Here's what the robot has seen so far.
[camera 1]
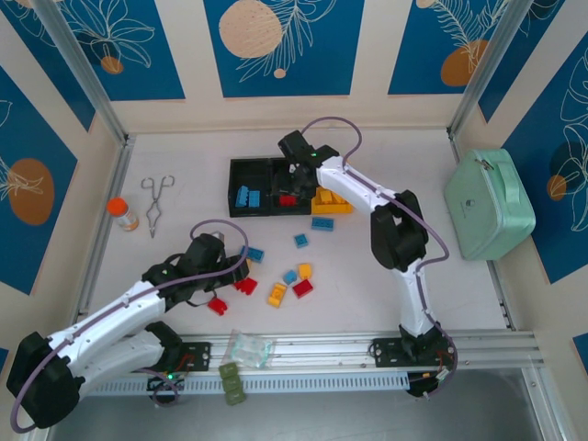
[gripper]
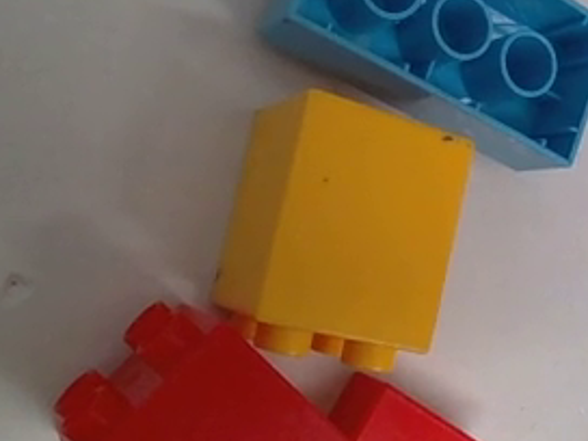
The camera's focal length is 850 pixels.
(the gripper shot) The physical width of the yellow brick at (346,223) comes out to 0.04 meters.
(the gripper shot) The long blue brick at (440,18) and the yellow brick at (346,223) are 0.05 meters apart.
